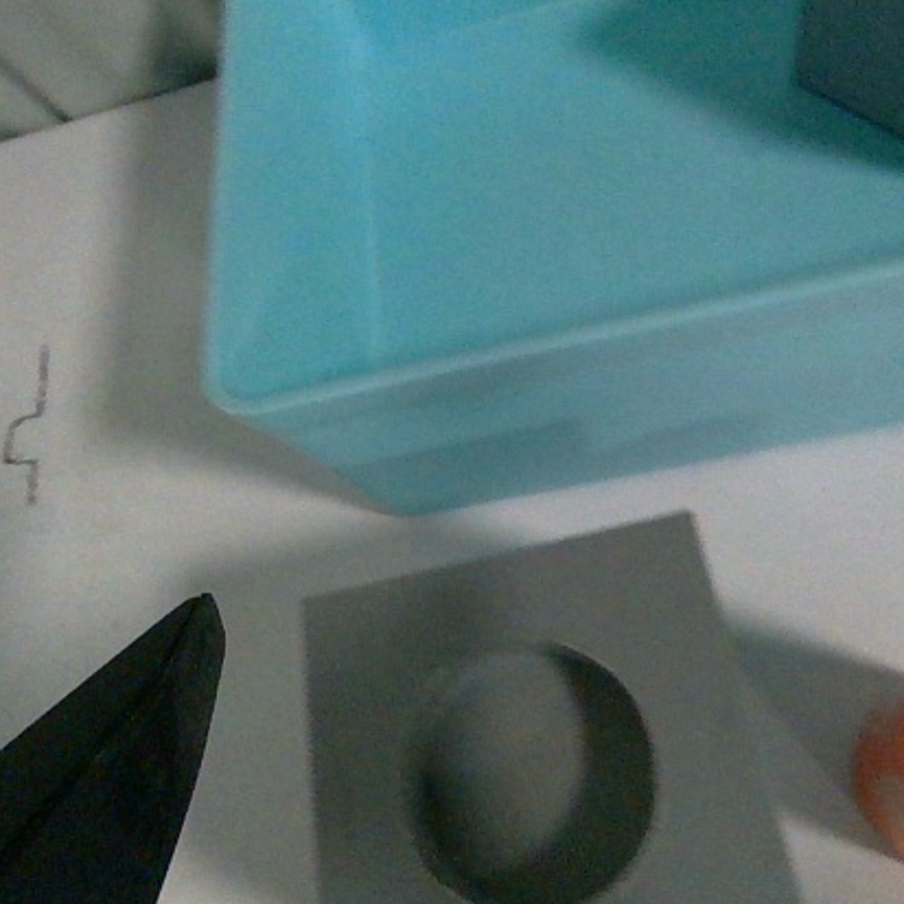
(1) After a 20 inches push forward along its pointing axis, is the end effector still shy of the blue box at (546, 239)? Reply YES or NO.
Solution: NO
